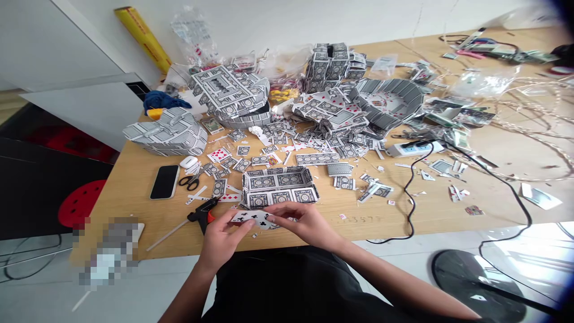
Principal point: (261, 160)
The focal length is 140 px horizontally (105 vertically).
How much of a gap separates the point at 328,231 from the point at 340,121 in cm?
41.0

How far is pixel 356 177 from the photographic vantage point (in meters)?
0.43

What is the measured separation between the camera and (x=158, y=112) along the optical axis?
59.7 cm

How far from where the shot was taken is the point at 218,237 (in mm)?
264

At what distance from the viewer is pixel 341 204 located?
0.39 m

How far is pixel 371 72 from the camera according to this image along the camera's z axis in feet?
2.24

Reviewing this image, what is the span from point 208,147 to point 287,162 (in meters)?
0.31

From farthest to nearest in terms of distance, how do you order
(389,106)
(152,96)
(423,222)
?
(152,96), (389,106), (423,222)

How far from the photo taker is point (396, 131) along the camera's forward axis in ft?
1.65

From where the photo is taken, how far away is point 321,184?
432 mm

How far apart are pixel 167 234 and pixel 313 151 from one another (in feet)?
1.81

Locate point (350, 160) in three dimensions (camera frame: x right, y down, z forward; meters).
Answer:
(0.293, -0.002, 0.463)

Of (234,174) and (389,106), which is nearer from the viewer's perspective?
(234,174)

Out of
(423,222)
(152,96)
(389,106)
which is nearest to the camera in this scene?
(423,222)

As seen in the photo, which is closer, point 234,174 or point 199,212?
point 199,212

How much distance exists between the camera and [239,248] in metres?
0.36

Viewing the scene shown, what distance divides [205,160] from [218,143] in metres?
0.10

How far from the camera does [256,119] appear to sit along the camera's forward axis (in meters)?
0.51

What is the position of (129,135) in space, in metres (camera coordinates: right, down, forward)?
(-0.429, -0.107, 0.454)

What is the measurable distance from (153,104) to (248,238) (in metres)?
0.80

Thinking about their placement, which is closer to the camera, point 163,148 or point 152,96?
point 163,148

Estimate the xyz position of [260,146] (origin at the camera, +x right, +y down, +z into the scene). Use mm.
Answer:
(-6, -71, 520)

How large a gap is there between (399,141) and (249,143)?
1.743 feet
